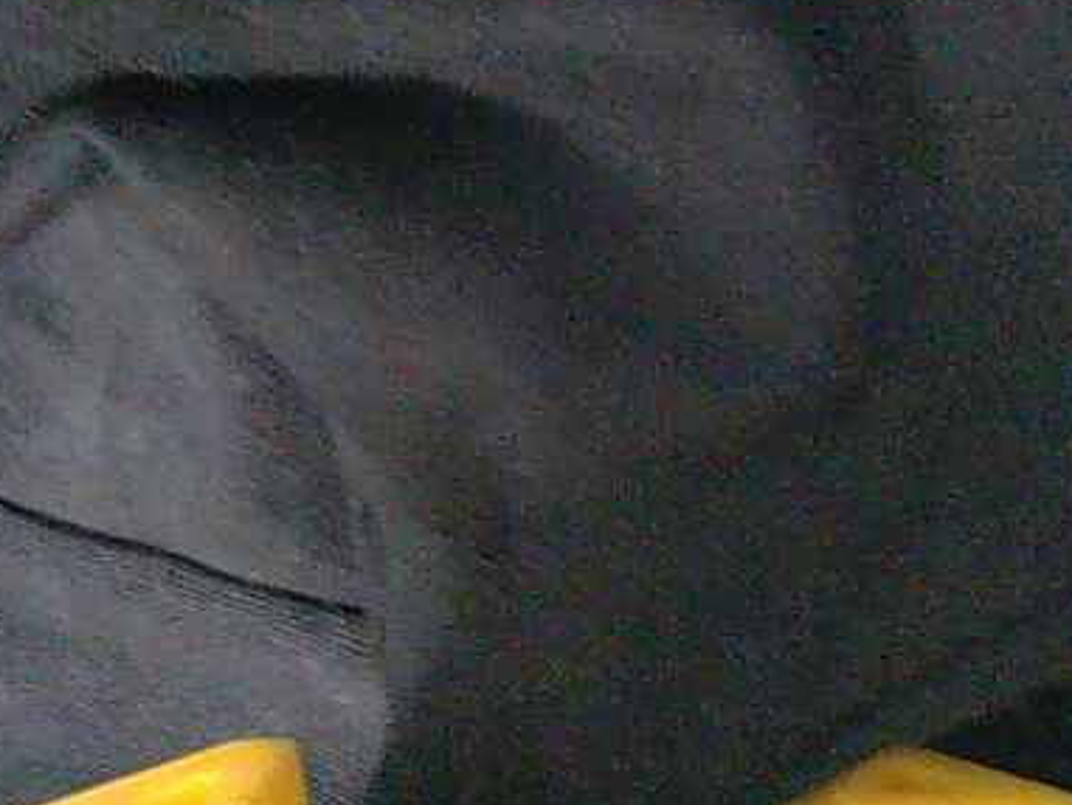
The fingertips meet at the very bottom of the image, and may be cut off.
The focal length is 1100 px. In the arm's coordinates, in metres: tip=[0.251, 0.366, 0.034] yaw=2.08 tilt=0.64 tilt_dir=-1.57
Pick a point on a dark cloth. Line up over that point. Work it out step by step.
Dark cloth: at (592, 265)
Spot straight below the gripper: (536, 783)
Error right in the image ≈ 0.007 m
Error up in the image ≈ 0.044 m
Image right, in the arm's axes = (cos(yaw), sin(yaw)) = (cos(2.08), sin(2.08)) = (-0.487, 0.873)
Image up, in the arm's axes = (-sin(yaw), cos(yaw)) = (-0.873, -0.487)
Move = error right × image right + error up × image up = 0.007 × (-0.487, 0.873) + 0.044 × (-0.873, -0.487) = (-0.042, -0.015) m
Goal = tip + move = (0.251, 0.366) + (-0.042, -0.015) = (0.209, 0.351) m
Distance to move = √((-0.042)² + (-0.015)²) = 0.045 m
Lined up before moving (within 0.02 m)? 0.045 ≥ 0.02, so no
